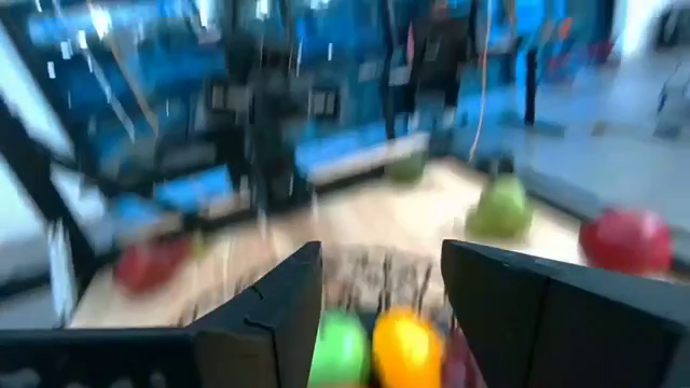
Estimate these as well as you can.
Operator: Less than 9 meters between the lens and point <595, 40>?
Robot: yes
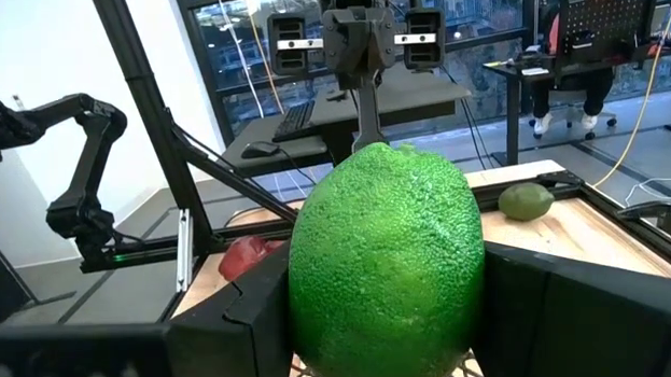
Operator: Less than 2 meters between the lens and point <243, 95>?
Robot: no
